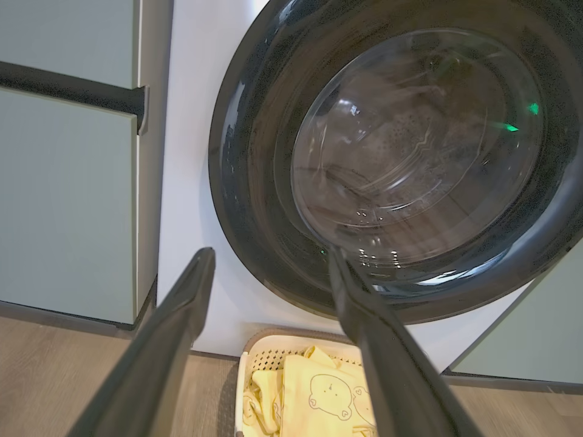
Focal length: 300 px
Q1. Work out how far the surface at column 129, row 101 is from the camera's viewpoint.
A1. 31.7 centimetres.

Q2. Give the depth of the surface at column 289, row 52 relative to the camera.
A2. 27.6 centimetres.

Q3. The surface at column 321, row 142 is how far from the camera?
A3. 36.6 centimetres.

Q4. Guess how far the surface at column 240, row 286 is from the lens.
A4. 46.8 centimetres.

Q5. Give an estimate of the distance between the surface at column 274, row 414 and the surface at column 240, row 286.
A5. 21.8 centimetres.

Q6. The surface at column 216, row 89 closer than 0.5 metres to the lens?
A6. Yes.

